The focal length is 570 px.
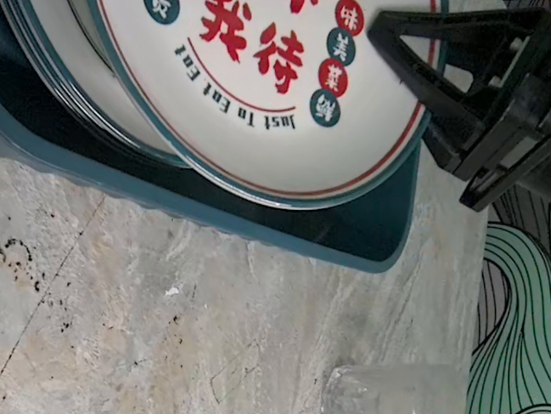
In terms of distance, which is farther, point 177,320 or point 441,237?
point 441,237

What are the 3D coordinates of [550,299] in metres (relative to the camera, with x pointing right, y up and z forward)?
(0.346, -0.121, 0.803)

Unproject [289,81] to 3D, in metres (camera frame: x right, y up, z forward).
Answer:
(0.004, 0.055, 0.309)

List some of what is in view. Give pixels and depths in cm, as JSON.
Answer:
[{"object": "lettered plate", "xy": [255, 10], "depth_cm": 30.2}]

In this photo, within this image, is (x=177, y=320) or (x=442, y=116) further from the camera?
(x=177, y=320)

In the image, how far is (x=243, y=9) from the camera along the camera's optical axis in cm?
29.8

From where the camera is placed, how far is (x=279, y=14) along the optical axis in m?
0.311

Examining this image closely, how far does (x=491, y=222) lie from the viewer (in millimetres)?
870

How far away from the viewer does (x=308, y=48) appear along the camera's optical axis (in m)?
0.318

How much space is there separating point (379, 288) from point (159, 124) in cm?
37.1

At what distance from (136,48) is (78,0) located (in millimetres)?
29

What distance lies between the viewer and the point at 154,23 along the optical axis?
26.8 centimetres

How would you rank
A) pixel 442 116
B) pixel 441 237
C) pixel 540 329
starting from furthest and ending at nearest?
1. pixel 540 329
2. pixel 441 237
3. pixel 442 116

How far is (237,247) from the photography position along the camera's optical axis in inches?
15.80

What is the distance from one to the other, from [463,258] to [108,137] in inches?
22.06

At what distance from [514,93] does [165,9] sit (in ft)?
0.512

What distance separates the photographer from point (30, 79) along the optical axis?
0.274 meters

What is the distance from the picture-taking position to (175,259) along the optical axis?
13.91 inches
